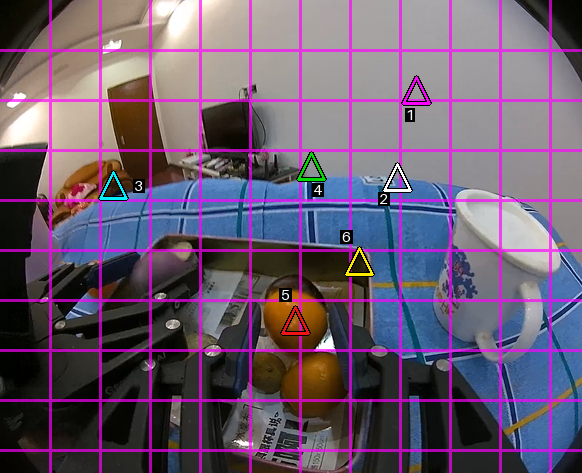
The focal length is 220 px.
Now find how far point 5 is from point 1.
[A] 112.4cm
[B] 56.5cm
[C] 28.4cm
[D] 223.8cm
A
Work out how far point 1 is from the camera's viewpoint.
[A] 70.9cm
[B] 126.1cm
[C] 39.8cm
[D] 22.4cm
A
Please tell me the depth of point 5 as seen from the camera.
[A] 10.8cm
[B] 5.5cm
A
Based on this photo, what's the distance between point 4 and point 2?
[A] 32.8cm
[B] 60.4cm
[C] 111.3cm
B
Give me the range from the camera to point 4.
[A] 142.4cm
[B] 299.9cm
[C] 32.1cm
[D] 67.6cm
A
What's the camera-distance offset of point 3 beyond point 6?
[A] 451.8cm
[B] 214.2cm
B
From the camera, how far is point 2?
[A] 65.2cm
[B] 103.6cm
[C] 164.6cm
B
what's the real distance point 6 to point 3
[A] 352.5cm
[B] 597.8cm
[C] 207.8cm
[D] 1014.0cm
A
